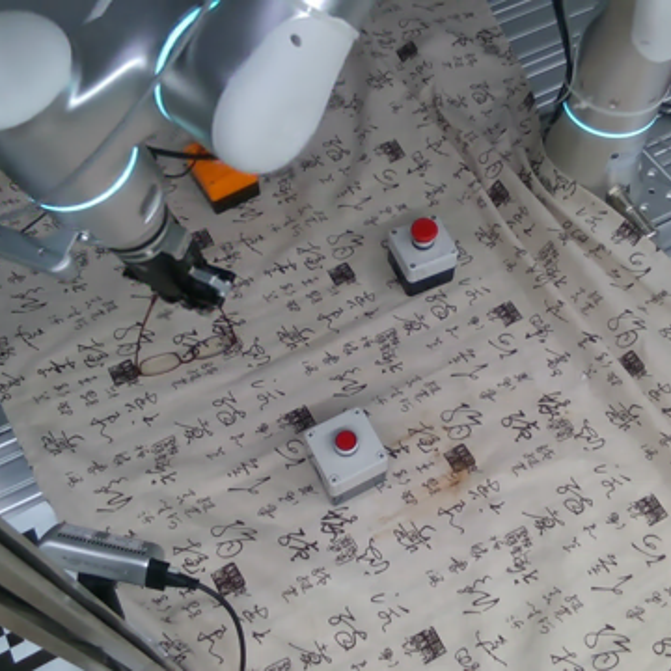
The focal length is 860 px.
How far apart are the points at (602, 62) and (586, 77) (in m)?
0.036
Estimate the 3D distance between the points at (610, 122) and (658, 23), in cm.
16.5
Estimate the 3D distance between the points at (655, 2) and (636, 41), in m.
0.065
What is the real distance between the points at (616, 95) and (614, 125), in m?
0.050
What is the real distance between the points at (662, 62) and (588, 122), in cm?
12.2
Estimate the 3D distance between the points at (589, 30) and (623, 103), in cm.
9.4
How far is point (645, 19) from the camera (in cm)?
90.1
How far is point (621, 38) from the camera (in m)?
0.952
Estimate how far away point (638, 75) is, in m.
0.988
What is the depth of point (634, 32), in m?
0.930
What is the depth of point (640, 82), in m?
0.998
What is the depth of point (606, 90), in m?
1.018
